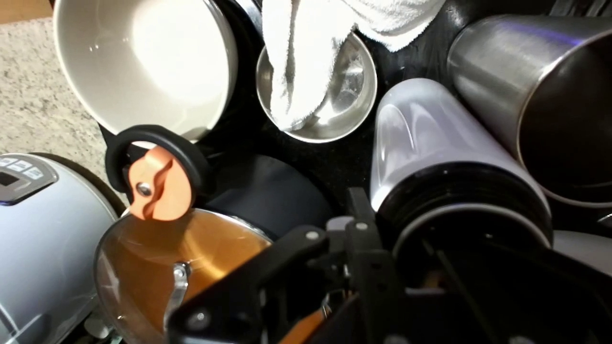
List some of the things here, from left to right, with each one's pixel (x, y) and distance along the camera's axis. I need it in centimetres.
white rice cooker: [53, 220]; 44.5 cm
glass pot lid: [144, 270]; 38.7 cm
white ceramic bowl: [171, 64]; 36.0 cm
white towel: [303, 39]; 27.7 cm
stainless steel bowl: [350, 96]; 32.4 cm

